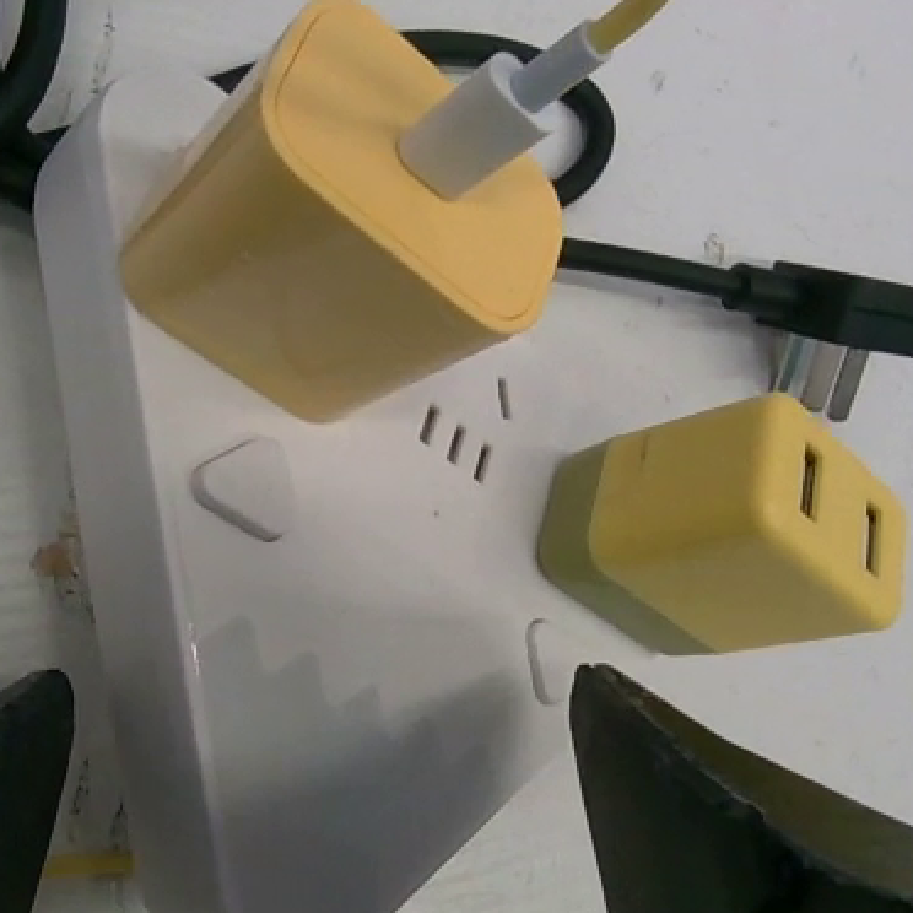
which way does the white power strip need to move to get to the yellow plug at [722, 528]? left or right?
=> right
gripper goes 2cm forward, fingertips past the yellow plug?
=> yes
